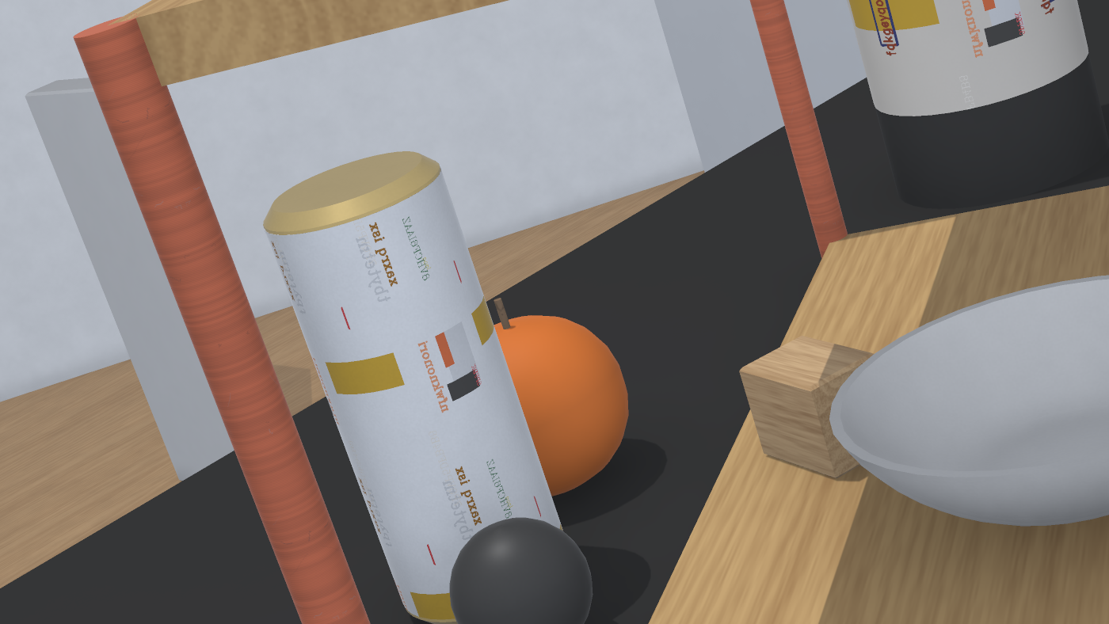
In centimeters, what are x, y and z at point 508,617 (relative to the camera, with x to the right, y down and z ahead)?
(-1.2, 8.2, 54.6)

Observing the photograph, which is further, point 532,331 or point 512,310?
point 512,310

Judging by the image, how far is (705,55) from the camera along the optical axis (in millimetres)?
2282

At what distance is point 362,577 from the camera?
0.65 metres

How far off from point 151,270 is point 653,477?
8.248 feet

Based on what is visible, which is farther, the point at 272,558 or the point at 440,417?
the point at 272,558

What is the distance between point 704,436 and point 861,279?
0.10 meters

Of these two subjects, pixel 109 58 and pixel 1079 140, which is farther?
pixel 1079 140

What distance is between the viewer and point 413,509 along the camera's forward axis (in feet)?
1.92

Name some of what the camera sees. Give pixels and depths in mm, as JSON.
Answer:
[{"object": "block", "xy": [801, 402], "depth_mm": 584}]

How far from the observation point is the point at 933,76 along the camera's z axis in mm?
792

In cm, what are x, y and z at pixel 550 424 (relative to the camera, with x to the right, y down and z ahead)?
(-0.1, 3.5, 63.7)

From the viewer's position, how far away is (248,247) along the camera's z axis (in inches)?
160.17

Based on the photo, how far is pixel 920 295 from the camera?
701 millimetres

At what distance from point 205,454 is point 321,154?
966mm

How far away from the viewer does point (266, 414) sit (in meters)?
0.37

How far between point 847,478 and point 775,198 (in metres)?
0.33

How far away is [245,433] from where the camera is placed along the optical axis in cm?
37.1
